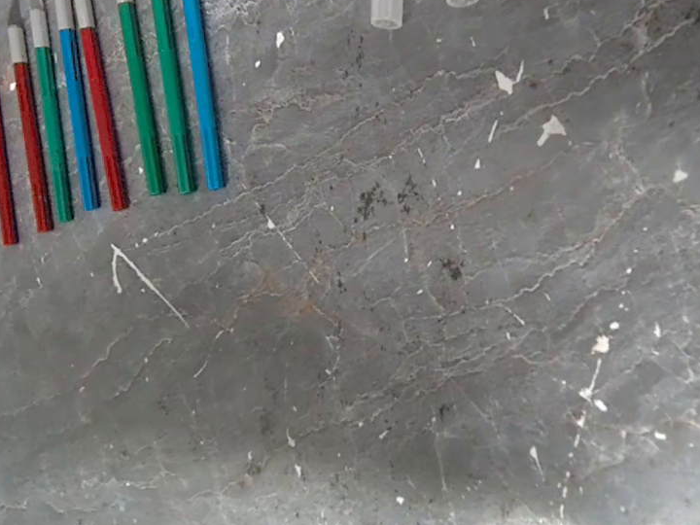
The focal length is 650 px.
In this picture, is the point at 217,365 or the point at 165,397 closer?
the point at 217,365

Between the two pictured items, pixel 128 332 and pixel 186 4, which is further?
pixel 128 332

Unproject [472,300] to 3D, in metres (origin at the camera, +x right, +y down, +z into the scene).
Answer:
(0.048, 0.013, 0.249)

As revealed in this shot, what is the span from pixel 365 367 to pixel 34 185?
0.240m

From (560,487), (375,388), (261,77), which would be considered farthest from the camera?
(261,77)

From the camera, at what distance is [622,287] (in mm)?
214

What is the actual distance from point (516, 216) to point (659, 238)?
51 millimetres

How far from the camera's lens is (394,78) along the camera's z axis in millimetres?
259

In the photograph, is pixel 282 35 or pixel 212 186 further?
pixel 212 186

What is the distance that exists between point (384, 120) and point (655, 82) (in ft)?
0.351

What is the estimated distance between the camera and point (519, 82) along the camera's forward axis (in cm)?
22.8

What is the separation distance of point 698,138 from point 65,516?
1.330ft

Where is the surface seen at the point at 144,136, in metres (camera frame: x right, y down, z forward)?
(-0.101, -0.061, 0.345)

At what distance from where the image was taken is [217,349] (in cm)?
33.7

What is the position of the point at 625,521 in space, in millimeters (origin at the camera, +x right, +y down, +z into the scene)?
(97, 84, 223)

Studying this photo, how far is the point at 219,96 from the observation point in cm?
31.9

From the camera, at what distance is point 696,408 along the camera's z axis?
0.670 ft

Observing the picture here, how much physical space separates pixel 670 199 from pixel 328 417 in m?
0.171

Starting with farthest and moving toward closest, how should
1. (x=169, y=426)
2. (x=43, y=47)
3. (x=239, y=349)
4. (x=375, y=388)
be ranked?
(x=43, y=47) → (x=169, y=426) → (x=239, y=349) → (x=375, y=388)

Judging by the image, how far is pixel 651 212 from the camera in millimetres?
205

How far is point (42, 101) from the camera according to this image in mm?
395

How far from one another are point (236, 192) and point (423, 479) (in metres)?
0.148

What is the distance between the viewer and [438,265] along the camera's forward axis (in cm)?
25.7
